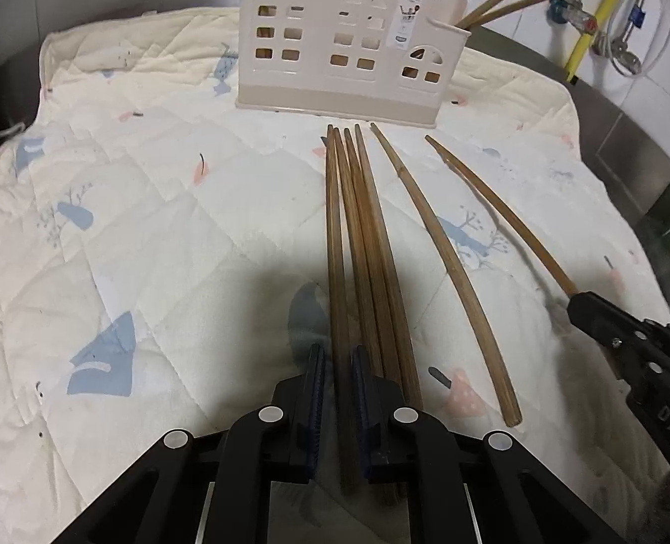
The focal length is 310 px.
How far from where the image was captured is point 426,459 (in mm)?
59

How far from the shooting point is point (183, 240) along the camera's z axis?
0.151 metres

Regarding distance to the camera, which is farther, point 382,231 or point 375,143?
point 375,143

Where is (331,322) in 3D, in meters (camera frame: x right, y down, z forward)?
(-0.001, 0.022, 0.135)

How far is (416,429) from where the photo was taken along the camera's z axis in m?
0.070

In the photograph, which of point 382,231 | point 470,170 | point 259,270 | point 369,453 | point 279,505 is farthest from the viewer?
point 470,170

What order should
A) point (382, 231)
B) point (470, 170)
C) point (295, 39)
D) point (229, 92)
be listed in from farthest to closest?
point (229, 92)
point (470, 170)
point (295, 39)
point (382, 231)

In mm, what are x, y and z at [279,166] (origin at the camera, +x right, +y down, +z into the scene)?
(-37, -70, 196)

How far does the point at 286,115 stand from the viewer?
0.240 m

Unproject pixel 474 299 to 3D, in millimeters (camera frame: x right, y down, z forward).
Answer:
(73, 14, 151)

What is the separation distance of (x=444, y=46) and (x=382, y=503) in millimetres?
309

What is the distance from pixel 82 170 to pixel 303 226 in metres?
0.189

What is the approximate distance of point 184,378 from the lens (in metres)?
0.111

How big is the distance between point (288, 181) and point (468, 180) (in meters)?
0.141

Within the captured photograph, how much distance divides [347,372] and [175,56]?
0.347 m

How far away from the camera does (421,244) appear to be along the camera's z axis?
17.2 cm

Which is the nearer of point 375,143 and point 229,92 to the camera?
point 375,143

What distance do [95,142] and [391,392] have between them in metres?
0.293

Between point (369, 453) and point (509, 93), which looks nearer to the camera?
point (369, 453)

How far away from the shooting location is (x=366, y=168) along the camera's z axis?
20.0cm

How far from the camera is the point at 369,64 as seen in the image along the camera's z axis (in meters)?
0.211

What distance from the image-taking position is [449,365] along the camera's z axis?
13.2 cm
